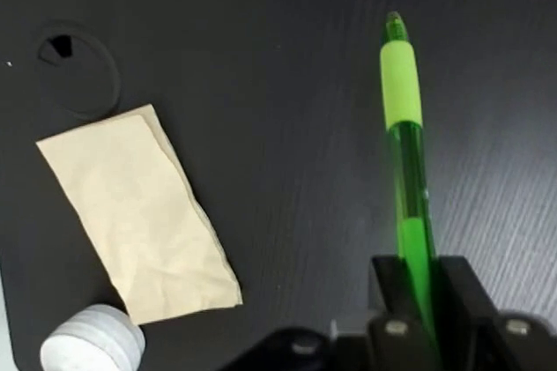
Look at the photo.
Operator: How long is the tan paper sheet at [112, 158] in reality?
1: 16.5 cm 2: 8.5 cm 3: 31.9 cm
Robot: 1: 16.5 cm
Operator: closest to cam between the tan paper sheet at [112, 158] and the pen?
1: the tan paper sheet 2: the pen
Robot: 2: the pen
